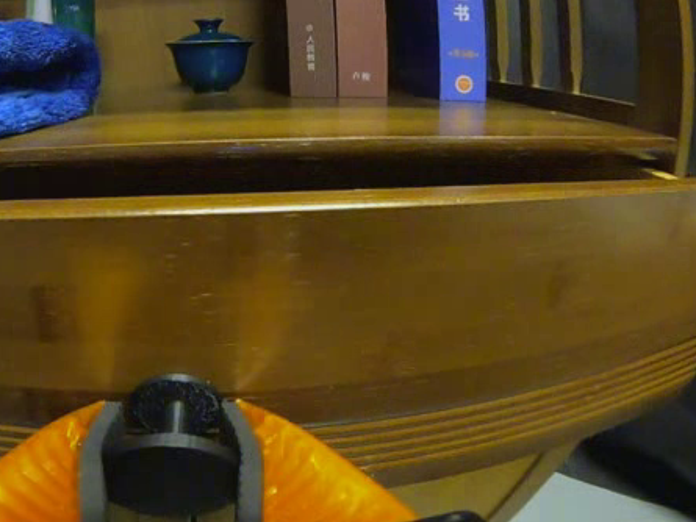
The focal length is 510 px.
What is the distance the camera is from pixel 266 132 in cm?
19.3

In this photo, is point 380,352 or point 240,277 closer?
point 240,277

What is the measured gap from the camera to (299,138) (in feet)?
0.599

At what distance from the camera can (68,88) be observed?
0.784 ft

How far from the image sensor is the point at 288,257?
13.3 centimetres

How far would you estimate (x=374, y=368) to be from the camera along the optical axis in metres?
0.158

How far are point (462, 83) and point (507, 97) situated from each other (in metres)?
0.053

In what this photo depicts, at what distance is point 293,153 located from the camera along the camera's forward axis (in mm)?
180

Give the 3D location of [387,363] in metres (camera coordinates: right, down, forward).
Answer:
(0.014, 0.036, 0.158)

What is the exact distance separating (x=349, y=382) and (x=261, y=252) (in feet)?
0.192

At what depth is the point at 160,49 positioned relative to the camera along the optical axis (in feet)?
1.439

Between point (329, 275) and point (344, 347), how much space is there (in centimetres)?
2.8

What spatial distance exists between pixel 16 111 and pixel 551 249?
222mm

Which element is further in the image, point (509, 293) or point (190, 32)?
point (190, 32)

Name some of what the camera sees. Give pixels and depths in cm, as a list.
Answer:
- countertop (288, 130): 19.8 cm
- drawer (194, 293): 13.1 cm
- small blue lidded cup (211, 55): 35.6 cm

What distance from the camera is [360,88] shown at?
36.2cm

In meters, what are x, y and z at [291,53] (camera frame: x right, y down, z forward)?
(-0.033, -0.169, 0.340)

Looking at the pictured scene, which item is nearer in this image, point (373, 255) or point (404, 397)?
point (373, 255)
